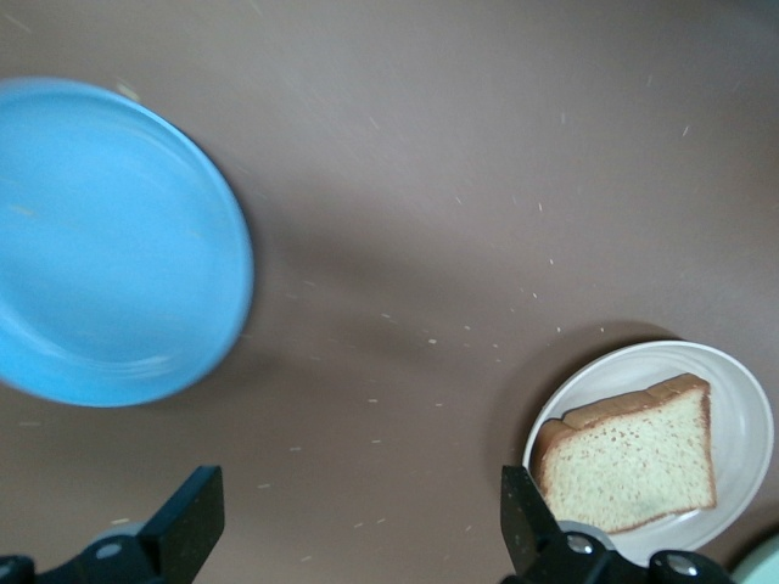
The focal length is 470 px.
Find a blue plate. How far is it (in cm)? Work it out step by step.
Position in the image: (125, 248)
Edge pixels: (126, 99), (126, 404)
Size in the image = 404 − 99 = 305 px
True size ≈ 19.3 cm
Depth = focal length × true size ÷ size in the image = 470 × 19.3 ÷ 305 = 29.7 cm
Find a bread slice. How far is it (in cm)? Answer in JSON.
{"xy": [623, 462], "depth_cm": 36.1}
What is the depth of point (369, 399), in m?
0.36
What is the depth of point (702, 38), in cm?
30.6
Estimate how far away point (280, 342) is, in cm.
33.7
